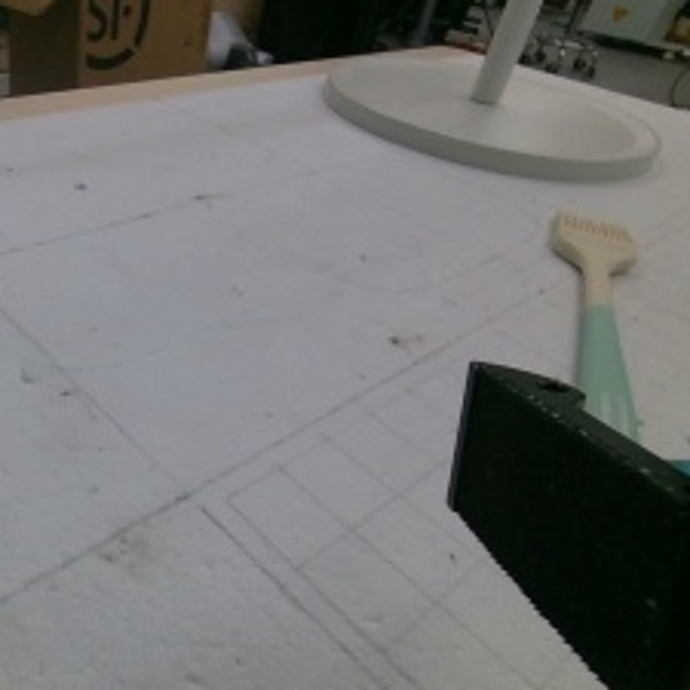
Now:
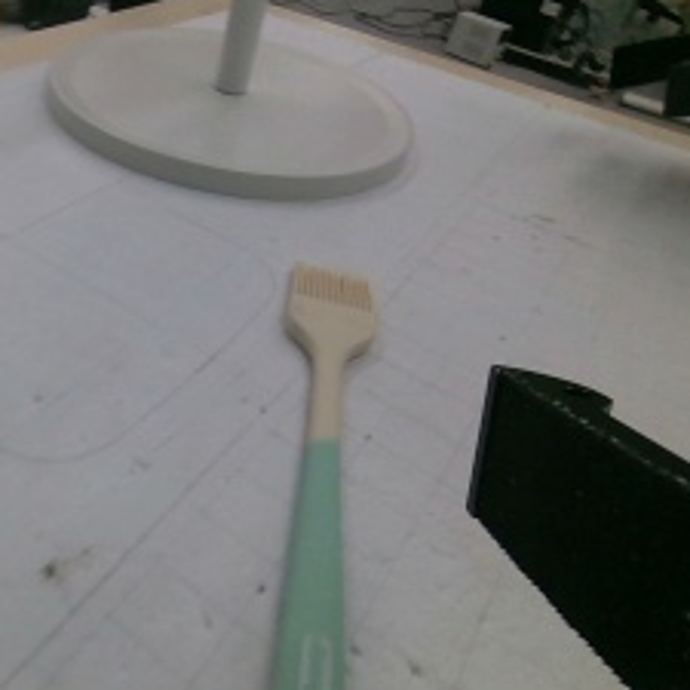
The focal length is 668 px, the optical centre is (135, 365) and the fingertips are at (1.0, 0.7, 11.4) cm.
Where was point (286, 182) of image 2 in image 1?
[543, 161]
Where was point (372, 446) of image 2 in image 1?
[639, 324]
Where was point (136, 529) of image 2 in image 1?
[453, 333]
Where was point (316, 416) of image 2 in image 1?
[590, 296]
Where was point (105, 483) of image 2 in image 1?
[425, 307]
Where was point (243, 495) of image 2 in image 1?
[534, 330]
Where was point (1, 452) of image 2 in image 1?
[342, 280]
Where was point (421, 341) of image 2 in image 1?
[678, 274]
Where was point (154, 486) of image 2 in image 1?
[463, 315]
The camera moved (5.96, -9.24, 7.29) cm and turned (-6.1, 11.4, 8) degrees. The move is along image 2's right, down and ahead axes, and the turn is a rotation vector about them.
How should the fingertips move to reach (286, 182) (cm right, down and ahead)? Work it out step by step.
In image 1: (543, 161)
Lens distortion: small
Corrected for the turn = (543, 161) rotated by (6.1, -11.4, -8) degrees = (357, 59)
Parallax in y = 59 - 182 = -123 px
Pixels from centre = 59 - 365 = -306 px
Depth = (focal length · move down - pixels from centre · move ahead) / parallax = (668 · (-9.24) - (-306) · 7.29) / (-123) = (-6172.32 - (-2230.74)) / (-123) = -3941.58 / (-123) = 32.0 cm
Right of the camera = (x - centre x) · depth / focal length = (286 - 135) · 32.0 / 668 = 7.2 cm
Down from the camera = (y - centre y) · depth / focal length = (182 - 365) · 32.0 / 668 = -8.8 cm
Offset = (right, down, depth) - fingertips = (7.2, -8.8, 32.0) - (1.0, 0.7, 11.4) = (6.2, -9.5, 20.6) cm
Between the fingers? no
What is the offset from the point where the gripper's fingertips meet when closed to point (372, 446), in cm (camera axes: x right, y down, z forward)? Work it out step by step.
In image 1: (639, 324)
Lens distortion: small
Corrected for the turn = (639, 324) rotated by (6.1, -11.4, -8) degrees = (448, 206)
Parallax in y = 206 - 446 = -240 px
Pixels from centre = 206 - 365 = -159 px
Depth = (focal length · move down - pixels from centre · move ahead) / parallax = (668 · (-9.24) - (-159) · 7.29) / (-240) = (-6172.32 - (-1159.11)) / (-240) = -5013.21 / (-240) = 20.9 cm
Right of the camera = (x - centre x) · depth / focal length = (372 - 135) · 20.9 / 668 = 7.4 cm
Down from the camera = (y - centre y) · depth / focal length = (446 - 365) · 20.9 / 668 = 2.5 cm
Offset = (right, down, depth) - fingertips = (7.4, 2.5, 20.9) - (1.0, 0.7, 11.4) = (6.4, 1.8, 9.5) cm
Between the fingers? no
